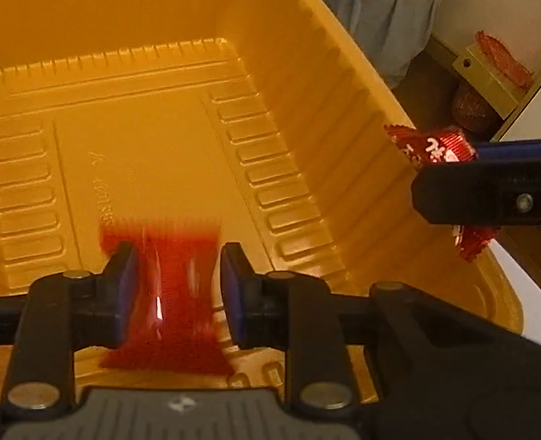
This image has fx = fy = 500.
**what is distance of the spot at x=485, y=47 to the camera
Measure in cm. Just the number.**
130.8

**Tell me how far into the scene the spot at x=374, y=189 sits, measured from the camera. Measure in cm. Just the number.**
23.0

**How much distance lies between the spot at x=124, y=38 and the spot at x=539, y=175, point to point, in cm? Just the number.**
24.7

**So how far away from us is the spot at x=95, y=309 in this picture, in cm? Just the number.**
9.9

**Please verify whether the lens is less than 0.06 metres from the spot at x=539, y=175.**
no

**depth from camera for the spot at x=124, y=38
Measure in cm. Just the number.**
28.1

